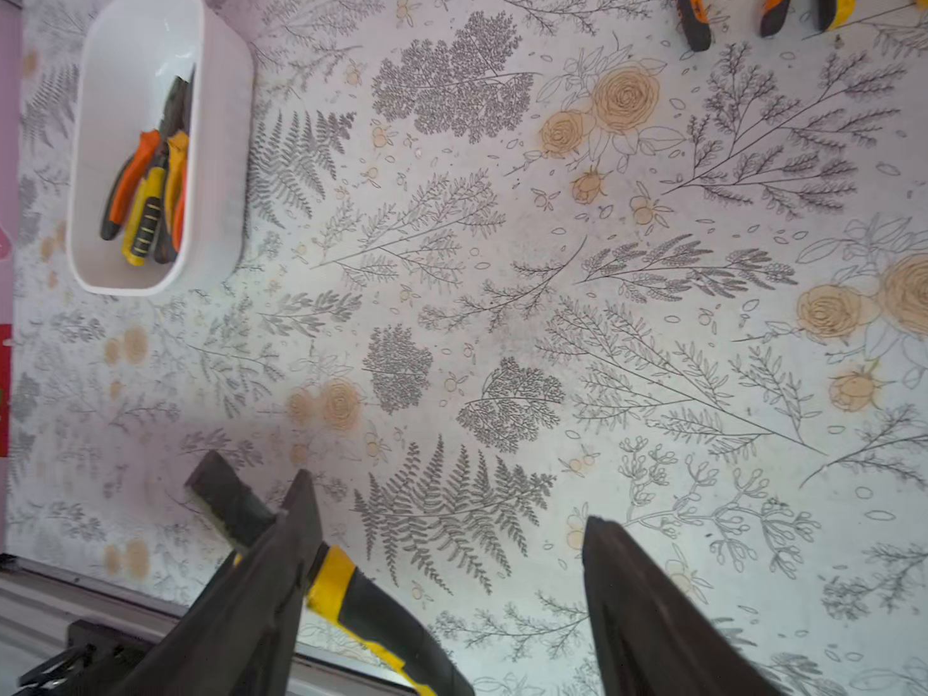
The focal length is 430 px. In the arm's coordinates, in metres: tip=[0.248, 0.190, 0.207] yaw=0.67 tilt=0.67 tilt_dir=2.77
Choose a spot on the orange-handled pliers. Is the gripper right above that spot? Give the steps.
Orange-handled pliers: pixel (778, 7)
Where the gripper would land: (552, 427)
Error right in the picture ~ 0.125 m
Error up in the picture ~ 0.217 m
Picture right, in the arm's axes = (cos(yaw), sin(yaw)) = (cos(0.67), sin(0.67)) = (0.784, 0.621)
Picture up, in the arm's axes = (-sin(yaw), cos(yaw)) = (-0.621, 0.784)
Move = error right * picture right + error up * picture up = 0.125 * (0.784, 0.621) + 0.217 * (-0.621, 0.784) = (-0.037, 0.248) m
Goal = tip + move = (0.248, 0.190) + (-0.037, 0.248) = (0.211, 0.438) m
Length of the move = sqrt((-0.037)**2 + 0.248**2) = 0.251 m
Lined up (within 0.02 m)? 0.251 >= 0.02, so no
